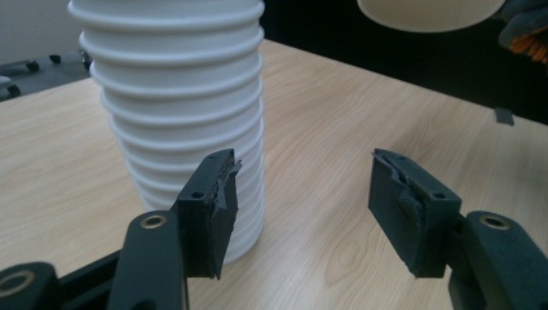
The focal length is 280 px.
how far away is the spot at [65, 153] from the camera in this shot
About 303mm.
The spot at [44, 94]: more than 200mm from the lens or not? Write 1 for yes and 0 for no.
1
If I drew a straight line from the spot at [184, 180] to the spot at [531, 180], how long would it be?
About 359mm.
